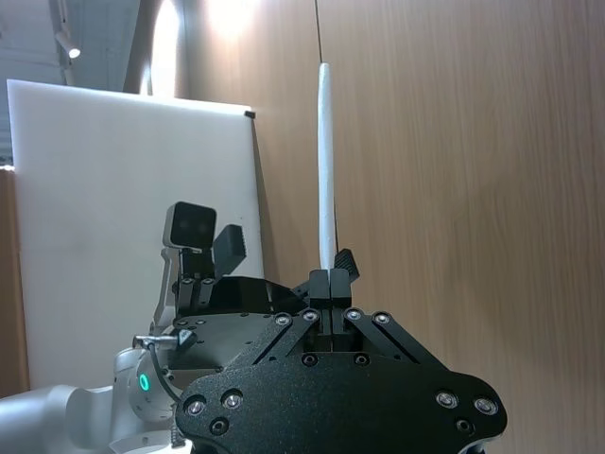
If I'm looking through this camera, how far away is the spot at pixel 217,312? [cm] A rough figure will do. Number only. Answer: 23
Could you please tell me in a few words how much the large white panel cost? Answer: I can't tell from the photo.
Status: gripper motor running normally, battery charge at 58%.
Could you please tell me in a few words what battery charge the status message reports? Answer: 58% battery charge
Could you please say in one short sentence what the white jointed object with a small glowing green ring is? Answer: It is part of a robot arm.
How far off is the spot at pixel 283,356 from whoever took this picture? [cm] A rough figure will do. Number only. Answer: 14
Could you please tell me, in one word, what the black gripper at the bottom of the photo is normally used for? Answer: Grasping
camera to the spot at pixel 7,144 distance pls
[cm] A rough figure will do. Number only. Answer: 276
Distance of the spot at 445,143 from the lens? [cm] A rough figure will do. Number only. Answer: 46
